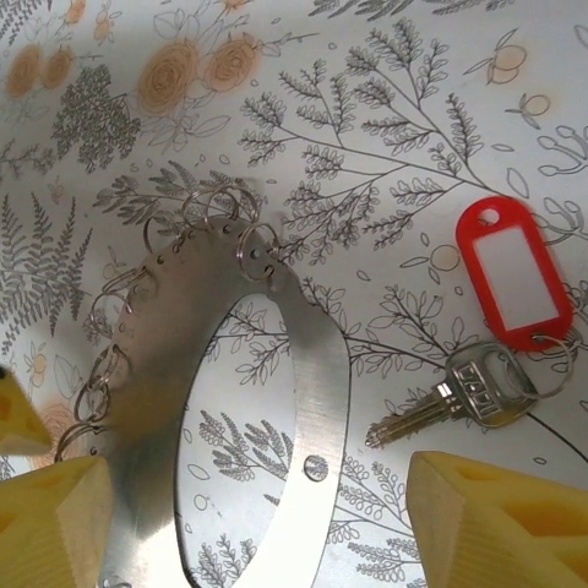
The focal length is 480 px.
Would a rightward sideways sweep of the gripper, in the camera's view, be the direction that could clip the small silvery metal key seen at x=458, y=398?
yes
If the floral cloth seen at x=409, y=98 were slid straight up to the top edge of the photo, would it still be in the left half?
no
